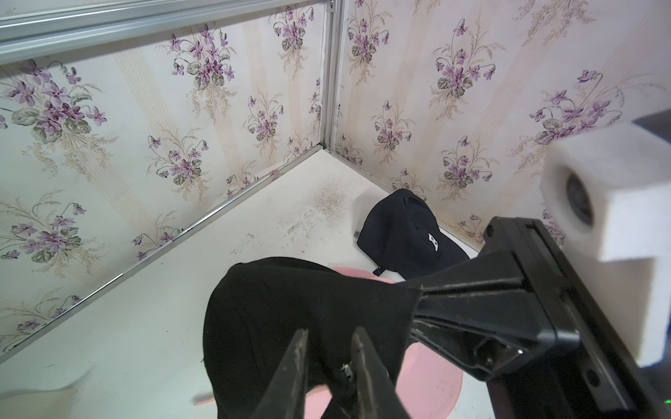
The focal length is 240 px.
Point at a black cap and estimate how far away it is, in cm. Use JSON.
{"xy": [404, 242], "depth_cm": 49.2}
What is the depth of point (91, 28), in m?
0.284
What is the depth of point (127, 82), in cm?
36.9
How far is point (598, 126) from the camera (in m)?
0.399
